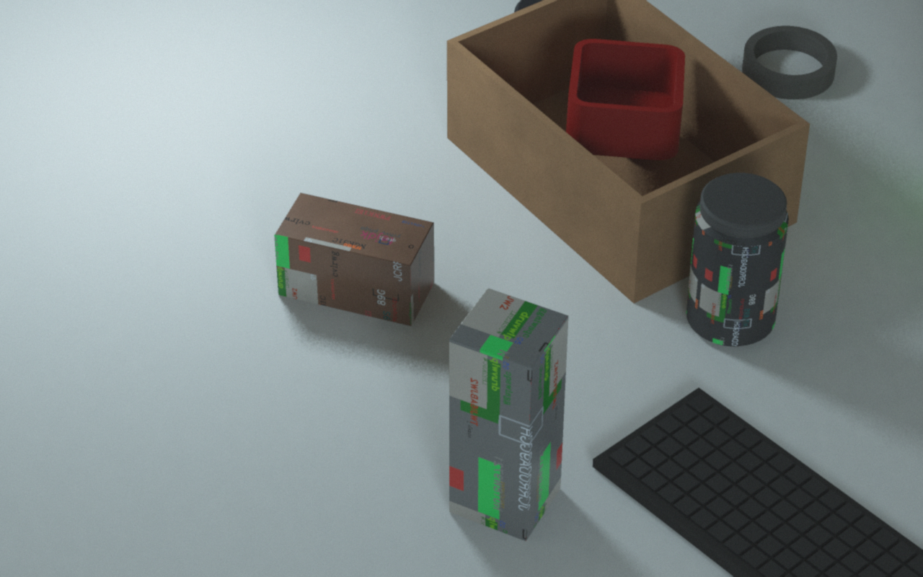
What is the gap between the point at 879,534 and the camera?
186.9 cm

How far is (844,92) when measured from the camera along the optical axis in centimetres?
234.0

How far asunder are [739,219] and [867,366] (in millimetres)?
194

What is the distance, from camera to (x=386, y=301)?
2067 millimetres

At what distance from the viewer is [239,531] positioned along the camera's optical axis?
189.2 cm

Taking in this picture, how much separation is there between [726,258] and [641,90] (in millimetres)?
301

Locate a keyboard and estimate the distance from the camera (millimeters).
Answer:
[750, 499], 1898 millimeters

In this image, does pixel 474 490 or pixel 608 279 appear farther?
pixel 608 279

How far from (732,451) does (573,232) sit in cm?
30.6

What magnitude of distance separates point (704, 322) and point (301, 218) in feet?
1.237

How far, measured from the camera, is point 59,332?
2071 millimetres

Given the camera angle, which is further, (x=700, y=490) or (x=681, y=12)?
(x=681, y=12)

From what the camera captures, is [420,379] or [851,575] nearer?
[851,575]

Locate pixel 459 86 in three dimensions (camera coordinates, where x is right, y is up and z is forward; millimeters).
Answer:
(-2, 196, 2217)

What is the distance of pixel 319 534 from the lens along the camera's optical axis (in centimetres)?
189.0

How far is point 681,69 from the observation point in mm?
2166

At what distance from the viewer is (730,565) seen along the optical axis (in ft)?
6.073

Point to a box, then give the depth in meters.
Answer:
[355, 258], 2.044 meters

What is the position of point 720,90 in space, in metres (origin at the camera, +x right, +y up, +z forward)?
(0.249, 0.191, 2.194)
